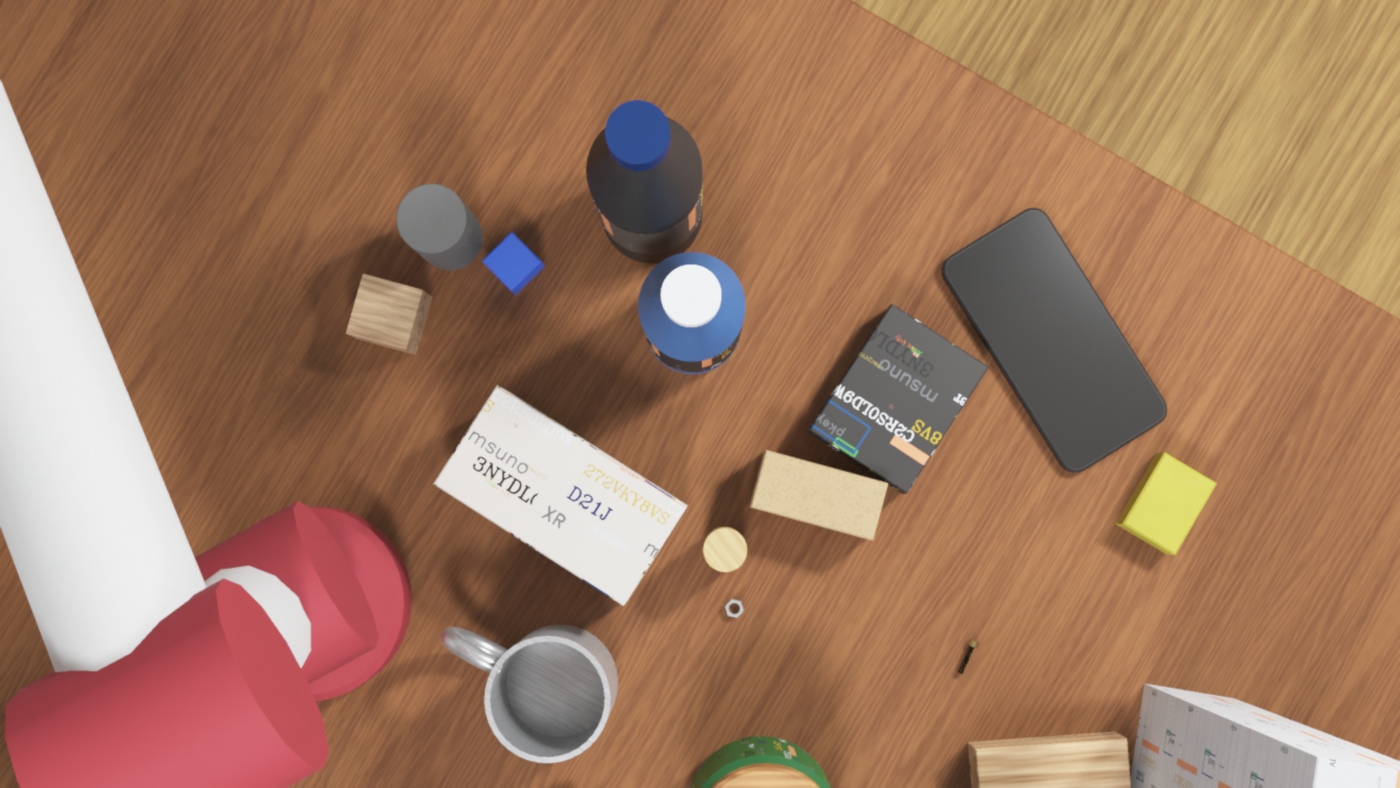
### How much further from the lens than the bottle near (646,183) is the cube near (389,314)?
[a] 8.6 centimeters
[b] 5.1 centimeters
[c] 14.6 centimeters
c

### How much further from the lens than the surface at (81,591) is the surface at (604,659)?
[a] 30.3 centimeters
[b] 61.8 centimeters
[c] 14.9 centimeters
a

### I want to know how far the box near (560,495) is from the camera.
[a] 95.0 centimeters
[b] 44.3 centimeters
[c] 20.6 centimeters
a

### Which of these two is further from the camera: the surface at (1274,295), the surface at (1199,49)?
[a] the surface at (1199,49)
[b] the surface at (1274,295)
a

